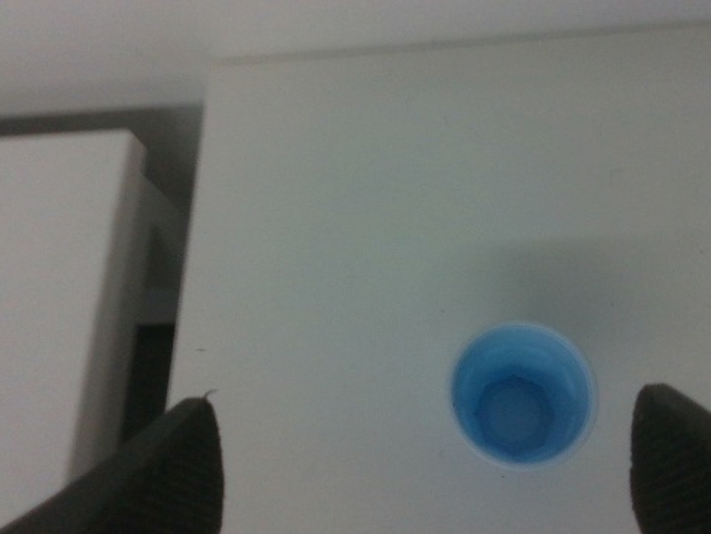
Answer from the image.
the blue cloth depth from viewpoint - Can't see any blue cloth
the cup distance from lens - 38.8cm
